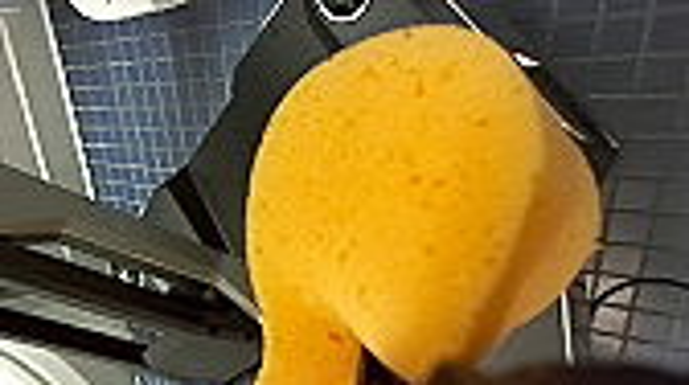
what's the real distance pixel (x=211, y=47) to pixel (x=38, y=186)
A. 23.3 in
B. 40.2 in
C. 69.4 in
A.
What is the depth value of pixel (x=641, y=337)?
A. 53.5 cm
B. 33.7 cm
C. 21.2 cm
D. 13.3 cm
A.
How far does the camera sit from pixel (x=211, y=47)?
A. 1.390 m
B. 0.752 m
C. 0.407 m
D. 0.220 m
B.
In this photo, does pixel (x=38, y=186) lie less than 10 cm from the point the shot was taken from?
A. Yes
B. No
B.
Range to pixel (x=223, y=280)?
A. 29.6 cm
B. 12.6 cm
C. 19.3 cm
A.
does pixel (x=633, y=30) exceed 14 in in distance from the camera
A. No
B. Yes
B.
